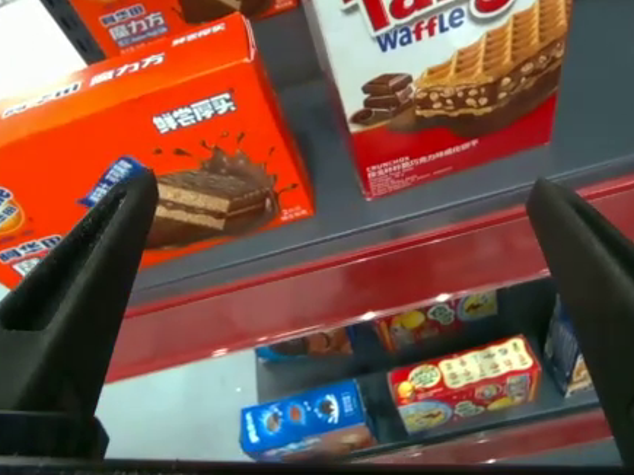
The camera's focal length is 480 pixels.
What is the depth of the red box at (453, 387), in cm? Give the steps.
Physical size ≈ 14.8 cm
Endpoints: (396, 403), (538, 364)
Size in the image = sqrt((538 - 396)^2 + (403 - 364)^2) = 147 px
Depth = focal length * physical size / size in the image = 480 * 14.8 / 147 = 48.3 cm
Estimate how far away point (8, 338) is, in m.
0.077
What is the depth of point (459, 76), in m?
0.197
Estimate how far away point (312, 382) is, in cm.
61.1
